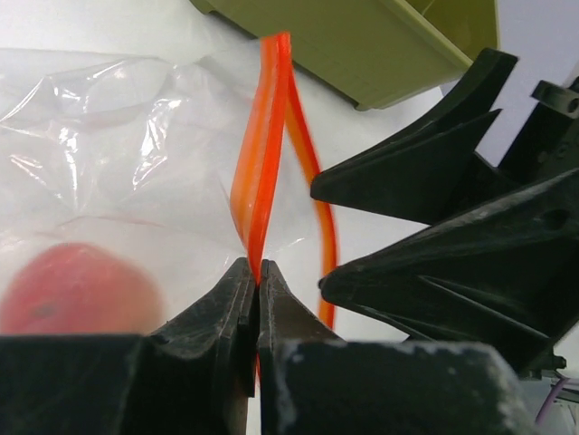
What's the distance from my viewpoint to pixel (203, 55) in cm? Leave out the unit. 40.9
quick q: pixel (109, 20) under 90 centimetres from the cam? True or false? True
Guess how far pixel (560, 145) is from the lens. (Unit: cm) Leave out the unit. 16.8
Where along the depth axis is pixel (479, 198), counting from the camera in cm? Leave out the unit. 20.9
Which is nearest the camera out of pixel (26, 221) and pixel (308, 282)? pixel (26, 221)
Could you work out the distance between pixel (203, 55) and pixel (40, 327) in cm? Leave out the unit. 29.7
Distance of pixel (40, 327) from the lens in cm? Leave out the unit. 27.1
